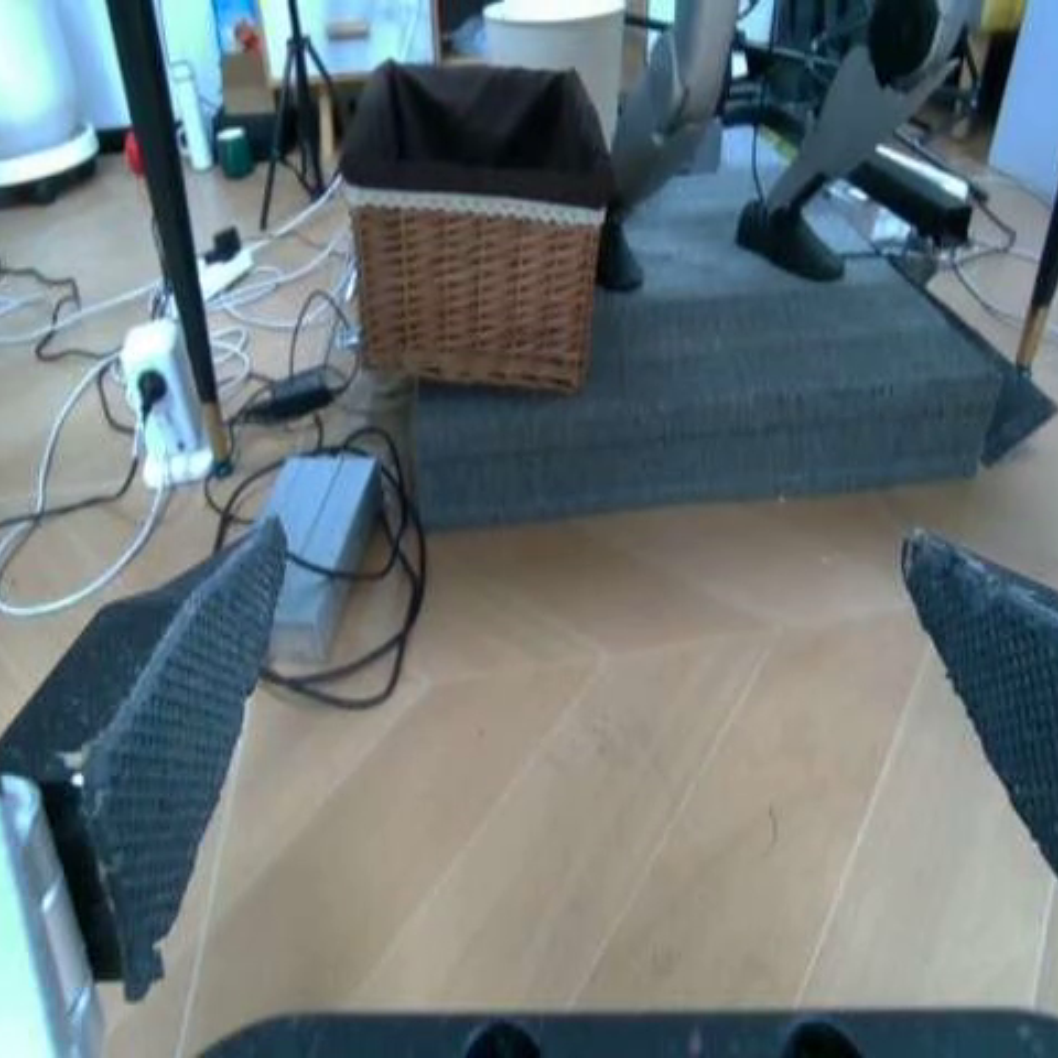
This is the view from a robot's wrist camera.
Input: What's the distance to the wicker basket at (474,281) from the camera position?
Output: It's 88.2 centimeters away.
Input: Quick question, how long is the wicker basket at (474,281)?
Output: 28.8 centimeters end to end.
